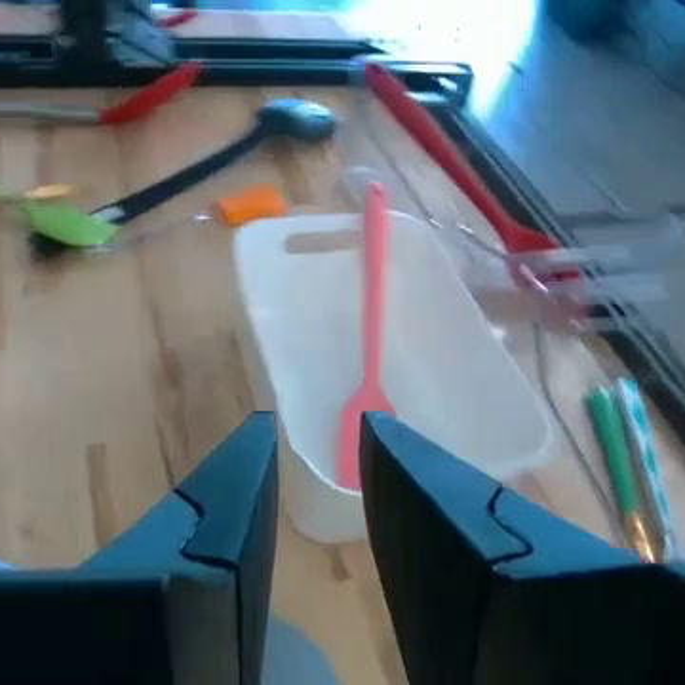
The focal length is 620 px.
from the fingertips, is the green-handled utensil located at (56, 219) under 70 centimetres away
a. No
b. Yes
b
